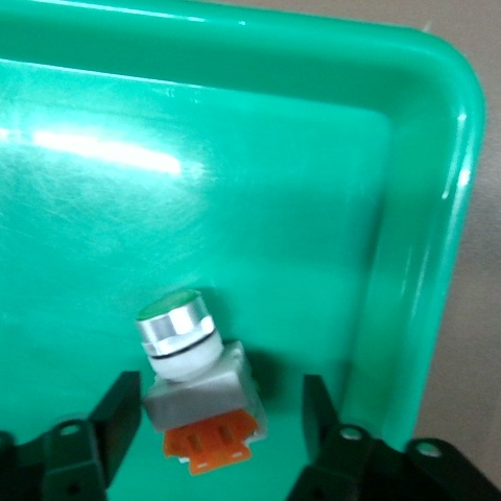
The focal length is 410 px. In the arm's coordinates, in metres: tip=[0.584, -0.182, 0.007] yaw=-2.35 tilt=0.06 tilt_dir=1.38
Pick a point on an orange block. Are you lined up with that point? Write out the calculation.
Orange block: at (193, 391)
Spot straight below the gripper: (221, 407)
Error right in the image: about -0.007 m
Error up in the image: about 0.017 m
Image right, in the arm's axes = (cos(yaw), sin(yaw)) = (cos(-2.35), sin(-2.35)) = (-0.703, -0.711)
Image up, in the arm's axes = (-sin(yaw), cos(yaw)) = (0.711, -0.703)
Move = error right * image right + error up * image up = -0.007 * (-0.703, -0.711) + 0.017 * (0.711, -0.703) = (0.017, -0.007) m
Target = tip + move = (0.584, -0.182) + (0.017, -0.007) = (0.601, -0.189) m
Length of the move = sqrt(0.017^2 + (-0.007)^2) = 0.018 m
Lined up (within 0.02 m)? 0.018 < 0.02, so yes
